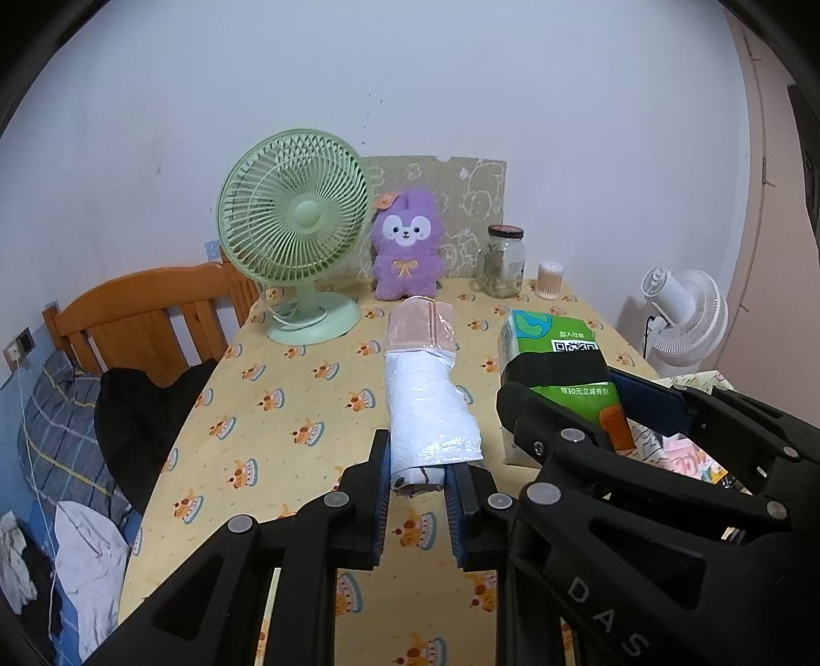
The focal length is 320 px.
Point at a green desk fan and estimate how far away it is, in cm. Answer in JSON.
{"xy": [294, 202], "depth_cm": 33.1}
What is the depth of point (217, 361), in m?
0.723
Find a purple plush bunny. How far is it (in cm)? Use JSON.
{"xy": [405, 234], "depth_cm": 55.7}
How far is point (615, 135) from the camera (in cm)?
51.6
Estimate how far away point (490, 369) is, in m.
0.425
